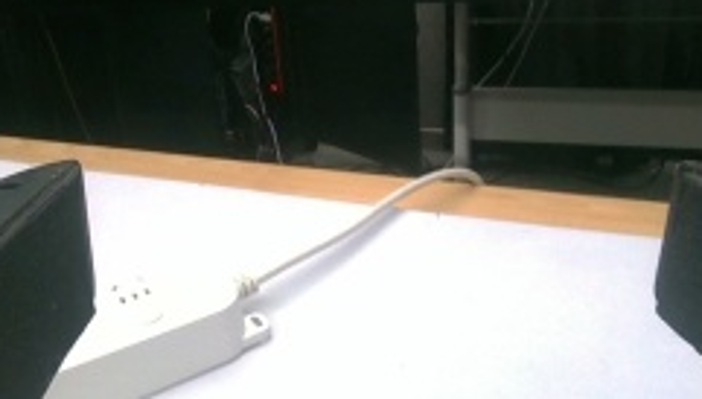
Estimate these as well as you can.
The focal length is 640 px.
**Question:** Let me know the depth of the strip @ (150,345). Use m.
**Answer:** 0.291 m.

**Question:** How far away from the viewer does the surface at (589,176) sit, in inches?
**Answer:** 84.2 in.

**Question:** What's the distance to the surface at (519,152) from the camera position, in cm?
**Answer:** 215.9 cm.

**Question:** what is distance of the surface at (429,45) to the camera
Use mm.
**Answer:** 2053 mm.

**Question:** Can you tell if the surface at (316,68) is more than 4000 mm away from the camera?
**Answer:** No.

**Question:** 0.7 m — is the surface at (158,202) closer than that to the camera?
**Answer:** Yes.

